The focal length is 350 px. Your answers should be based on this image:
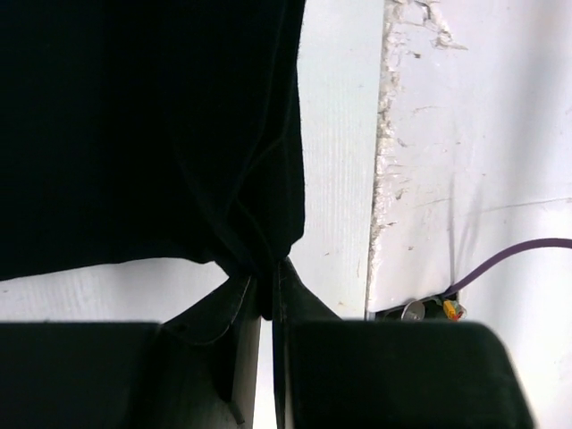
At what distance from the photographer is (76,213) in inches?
7.03

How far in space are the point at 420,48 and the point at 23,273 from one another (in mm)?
301

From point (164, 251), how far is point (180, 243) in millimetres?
12

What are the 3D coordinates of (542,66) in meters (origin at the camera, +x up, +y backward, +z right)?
(0.151, -0.339, 0.255)

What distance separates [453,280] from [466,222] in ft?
0.198

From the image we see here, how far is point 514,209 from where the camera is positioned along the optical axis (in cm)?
37.4

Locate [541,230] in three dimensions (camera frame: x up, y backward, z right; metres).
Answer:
(-0.012, -0.408, 0.307)

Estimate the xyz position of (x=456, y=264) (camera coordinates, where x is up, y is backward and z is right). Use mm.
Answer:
(-45, -348, 175)

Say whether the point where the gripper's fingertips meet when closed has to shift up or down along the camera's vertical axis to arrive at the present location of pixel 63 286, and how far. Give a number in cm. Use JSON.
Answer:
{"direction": "down", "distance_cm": 2.0}

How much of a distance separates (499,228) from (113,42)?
1.261 feet

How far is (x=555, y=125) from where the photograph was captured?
14.66 inches

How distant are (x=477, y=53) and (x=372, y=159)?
13.9 centimetres

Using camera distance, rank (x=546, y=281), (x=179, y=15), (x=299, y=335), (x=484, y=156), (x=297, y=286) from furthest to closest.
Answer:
(x=546, y=281)
(x=484, y=156)
(x=179, y=15)
(x=297, y=286)
(x=299, y=335)

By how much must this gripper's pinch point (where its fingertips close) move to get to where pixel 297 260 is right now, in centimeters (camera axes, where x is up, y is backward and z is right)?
(-1.3, -10.8, 1.7)

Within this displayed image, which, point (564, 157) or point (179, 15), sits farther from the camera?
point (564, 157)

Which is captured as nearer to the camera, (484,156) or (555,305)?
(484,156)

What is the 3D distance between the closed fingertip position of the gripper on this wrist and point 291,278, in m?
0.041

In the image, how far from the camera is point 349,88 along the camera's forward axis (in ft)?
0.807

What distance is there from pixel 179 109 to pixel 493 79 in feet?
0.940

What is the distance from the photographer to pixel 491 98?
1.038 feet

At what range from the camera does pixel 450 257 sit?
34.1cm

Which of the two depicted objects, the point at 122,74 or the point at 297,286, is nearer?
the point at 297,286

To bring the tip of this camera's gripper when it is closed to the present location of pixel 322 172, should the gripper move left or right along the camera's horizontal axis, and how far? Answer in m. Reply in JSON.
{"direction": "right", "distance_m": 0.034}

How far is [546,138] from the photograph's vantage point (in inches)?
14.57

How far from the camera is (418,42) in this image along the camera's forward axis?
264 millimetres

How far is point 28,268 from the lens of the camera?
0.178 meters

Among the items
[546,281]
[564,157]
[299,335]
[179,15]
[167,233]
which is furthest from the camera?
[546,281]
